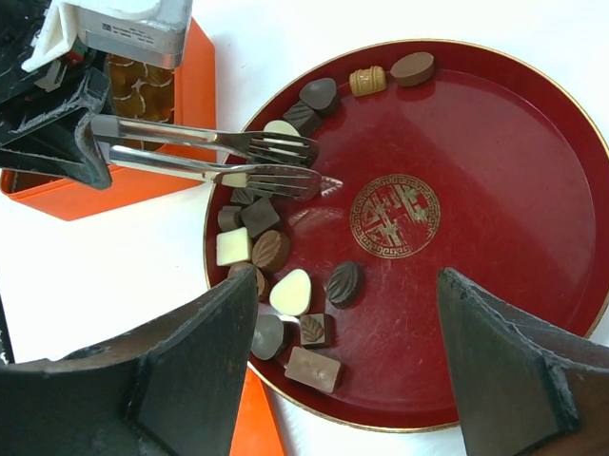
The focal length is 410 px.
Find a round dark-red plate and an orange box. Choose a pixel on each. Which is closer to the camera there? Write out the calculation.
Round dark-red plate: at (465, 166), depth ≈ 31.8 cm
Orange box: at (59, 197), depth ≈ 36.2 cm
Comparison: 31.8 < 36.2
Closer to the camera: round dark-red plate
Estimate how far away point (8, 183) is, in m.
0.370
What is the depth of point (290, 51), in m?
0.412
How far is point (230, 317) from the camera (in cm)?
11.3
